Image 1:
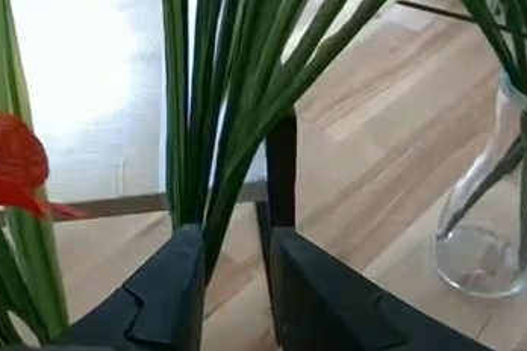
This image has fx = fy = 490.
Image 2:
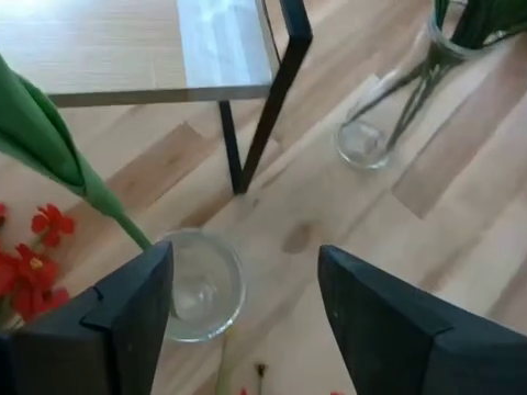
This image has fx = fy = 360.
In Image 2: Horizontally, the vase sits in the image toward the right.
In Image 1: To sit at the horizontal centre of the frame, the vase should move left.
